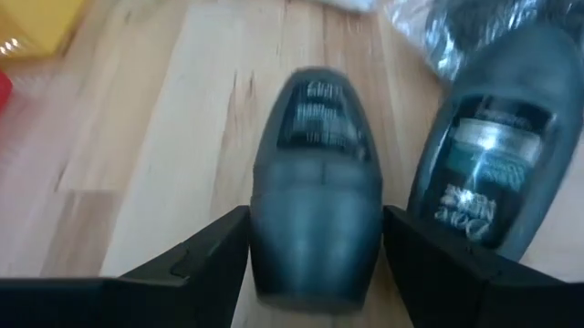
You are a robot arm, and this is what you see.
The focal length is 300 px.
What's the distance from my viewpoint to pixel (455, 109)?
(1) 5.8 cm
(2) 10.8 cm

2

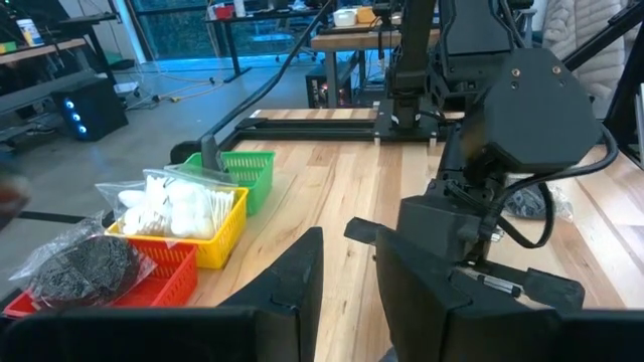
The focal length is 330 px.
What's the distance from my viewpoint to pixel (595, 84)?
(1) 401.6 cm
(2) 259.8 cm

2

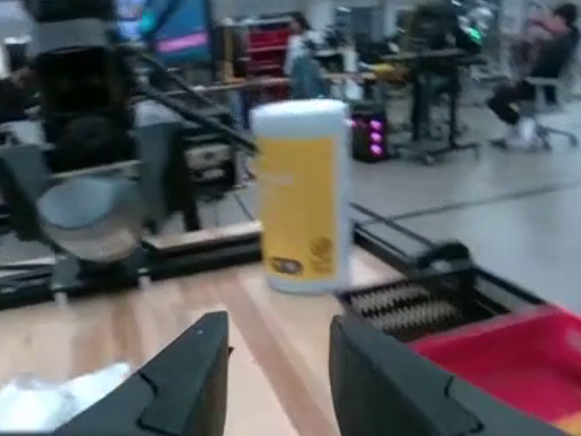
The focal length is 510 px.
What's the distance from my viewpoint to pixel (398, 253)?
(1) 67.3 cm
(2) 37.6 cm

1

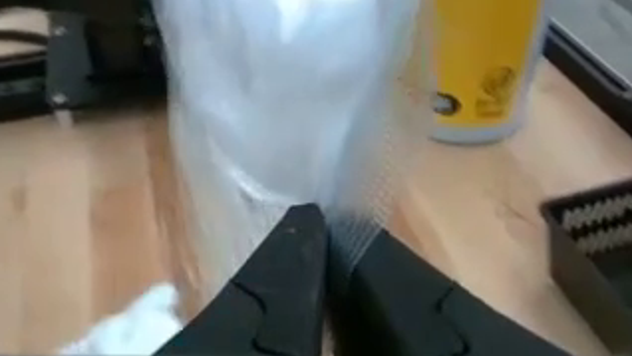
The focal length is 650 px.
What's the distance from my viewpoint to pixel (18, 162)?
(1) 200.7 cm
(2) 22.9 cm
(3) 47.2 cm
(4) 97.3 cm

3

